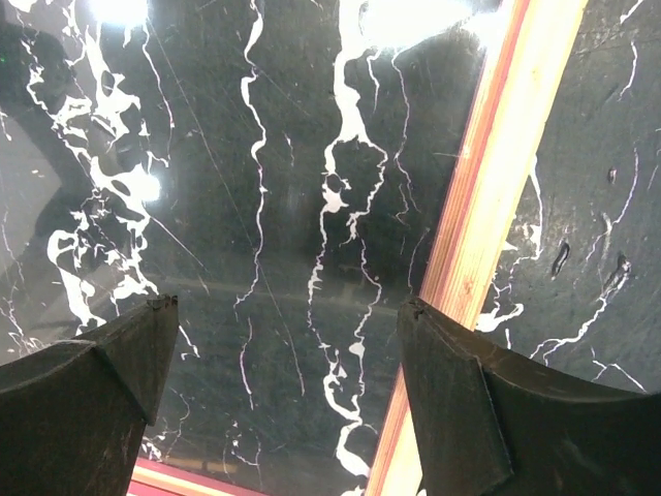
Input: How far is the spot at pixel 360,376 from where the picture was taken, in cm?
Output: 21 centimeters
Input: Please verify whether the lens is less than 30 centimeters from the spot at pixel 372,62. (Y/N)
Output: Y
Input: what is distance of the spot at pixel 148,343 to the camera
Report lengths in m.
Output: 0.12 meters
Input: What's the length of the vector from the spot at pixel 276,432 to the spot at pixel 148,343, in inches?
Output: 5 inches
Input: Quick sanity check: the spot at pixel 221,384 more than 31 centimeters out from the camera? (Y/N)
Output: N
